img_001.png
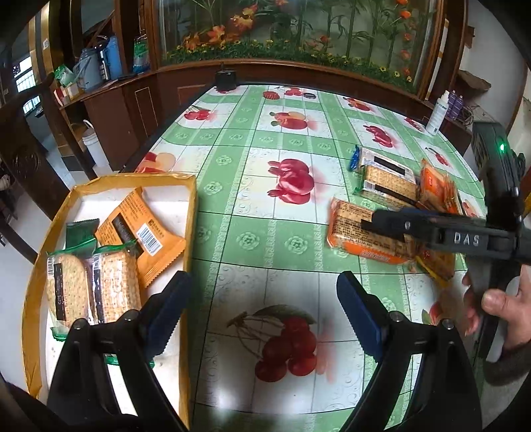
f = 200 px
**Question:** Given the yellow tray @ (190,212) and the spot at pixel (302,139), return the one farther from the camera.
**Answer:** the spot at pixel (302,139)

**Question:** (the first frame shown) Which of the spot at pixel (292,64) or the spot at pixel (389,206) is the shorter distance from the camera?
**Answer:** the spot at pixel (389,206)

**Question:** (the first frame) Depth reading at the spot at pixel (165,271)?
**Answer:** approx. 17.3 cm

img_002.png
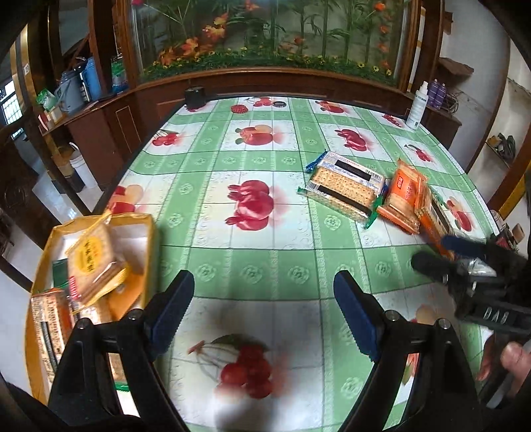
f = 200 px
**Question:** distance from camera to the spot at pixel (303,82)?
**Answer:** approx. 99.5 cm

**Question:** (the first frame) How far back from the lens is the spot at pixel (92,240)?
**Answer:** approx. 15.1 cm

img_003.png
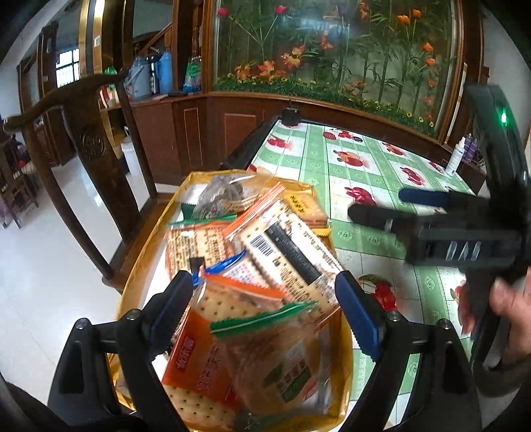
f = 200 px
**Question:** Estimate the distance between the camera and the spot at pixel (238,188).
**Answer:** approx. 23.6 cm

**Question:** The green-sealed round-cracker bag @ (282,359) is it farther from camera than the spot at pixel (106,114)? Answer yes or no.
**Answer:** no

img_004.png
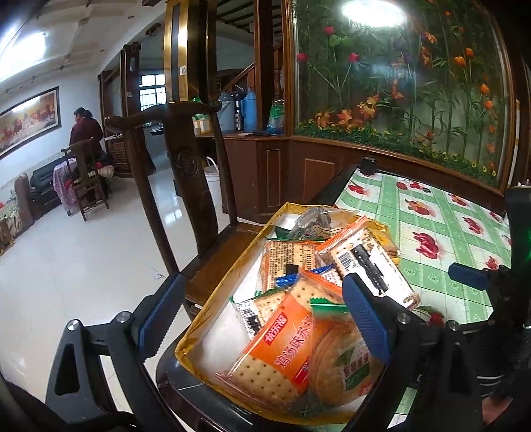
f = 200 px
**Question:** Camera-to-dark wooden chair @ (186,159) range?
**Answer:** approx. 56.9 cm

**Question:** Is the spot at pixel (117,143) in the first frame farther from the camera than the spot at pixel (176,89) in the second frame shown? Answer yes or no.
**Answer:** yes

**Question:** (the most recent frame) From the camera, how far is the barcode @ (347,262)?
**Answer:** approx. 19.7 cm

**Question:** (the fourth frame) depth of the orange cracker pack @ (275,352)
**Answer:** approx. 12.7 cm

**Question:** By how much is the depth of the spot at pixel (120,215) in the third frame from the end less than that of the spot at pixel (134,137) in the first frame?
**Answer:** 95.4 cm

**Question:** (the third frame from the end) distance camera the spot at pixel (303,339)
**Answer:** approx. 16.4 cm

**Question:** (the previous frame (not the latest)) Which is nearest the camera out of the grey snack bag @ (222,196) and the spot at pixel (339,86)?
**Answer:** the grey snack bag @ (222,196)

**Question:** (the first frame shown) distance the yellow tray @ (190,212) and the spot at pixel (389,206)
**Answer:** approx. 24.6 cm

